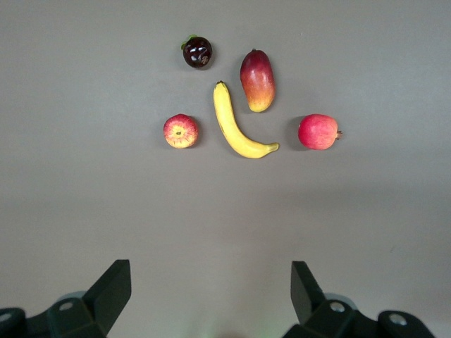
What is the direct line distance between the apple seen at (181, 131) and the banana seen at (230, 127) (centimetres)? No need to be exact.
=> 10cm
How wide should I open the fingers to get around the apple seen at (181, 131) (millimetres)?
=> 72mm
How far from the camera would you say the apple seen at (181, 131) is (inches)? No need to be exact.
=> 22in
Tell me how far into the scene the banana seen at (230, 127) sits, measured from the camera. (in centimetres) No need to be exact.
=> 58cm
